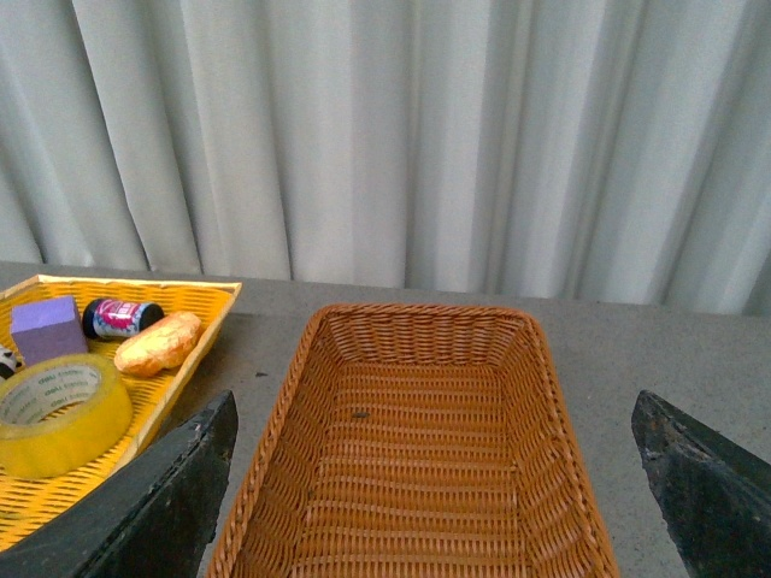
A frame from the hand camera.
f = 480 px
How far away from the viewer does the tape sit (millimetres)?
approx. 406 mm
Need the left-right offset of the tape wrt the fingertips. Give it in millimetres.
left by 284 mm
If the gripper moves 86 mm in the direction it points, is it still short of the brown basket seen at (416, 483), or not?
yes
